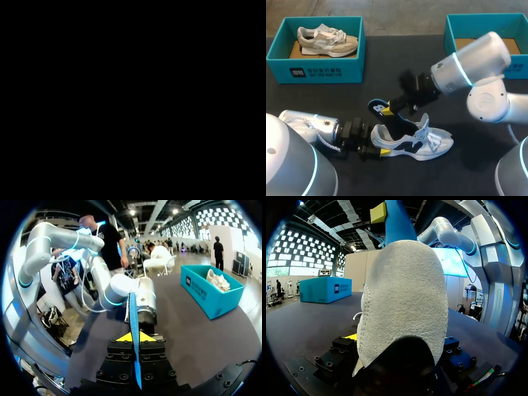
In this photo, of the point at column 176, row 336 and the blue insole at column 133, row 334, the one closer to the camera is the blue insole at column 133, row 334.
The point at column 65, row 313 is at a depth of two hundred ten centimetres.
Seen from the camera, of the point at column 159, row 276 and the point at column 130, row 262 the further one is the point at column 130, row 262.
